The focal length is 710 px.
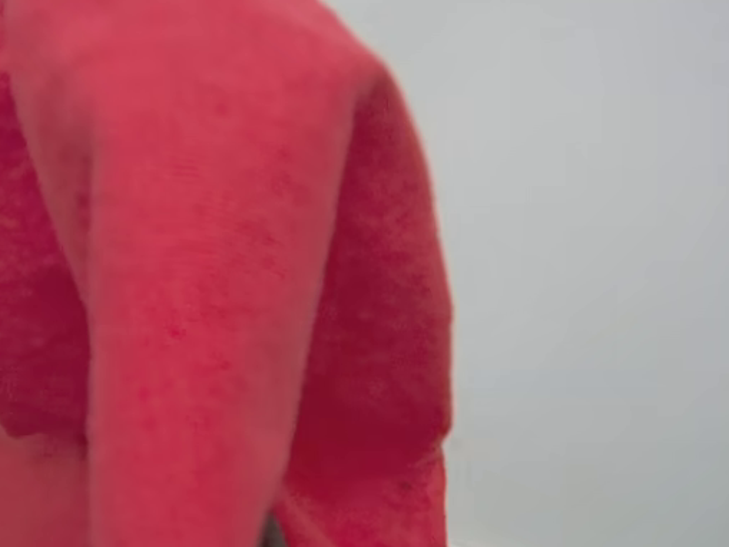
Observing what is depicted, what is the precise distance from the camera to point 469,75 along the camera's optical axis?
0.642 m

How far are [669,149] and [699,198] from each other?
43mm

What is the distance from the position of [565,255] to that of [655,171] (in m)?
0.090

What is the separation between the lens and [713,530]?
2.203ft

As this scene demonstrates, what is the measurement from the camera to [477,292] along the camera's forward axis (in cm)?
68.9

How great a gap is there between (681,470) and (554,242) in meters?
0.229

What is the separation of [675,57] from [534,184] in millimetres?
126

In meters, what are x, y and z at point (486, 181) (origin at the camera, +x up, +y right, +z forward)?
(0.076, 0.098, 0.660)

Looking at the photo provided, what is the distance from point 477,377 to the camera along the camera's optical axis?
2.339ft

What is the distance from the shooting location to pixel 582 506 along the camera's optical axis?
712 millimetres

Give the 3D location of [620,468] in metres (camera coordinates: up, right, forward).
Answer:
(-0.179, 0.230, 0.687)

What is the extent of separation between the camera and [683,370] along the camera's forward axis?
25.33 inches

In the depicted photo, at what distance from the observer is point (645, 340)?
25.54 inches

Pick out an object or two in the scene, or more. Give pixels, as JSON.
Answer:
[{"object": "jersey", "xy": [199, 251]}]

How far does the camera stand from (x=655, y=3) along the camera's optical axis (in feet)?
1.919
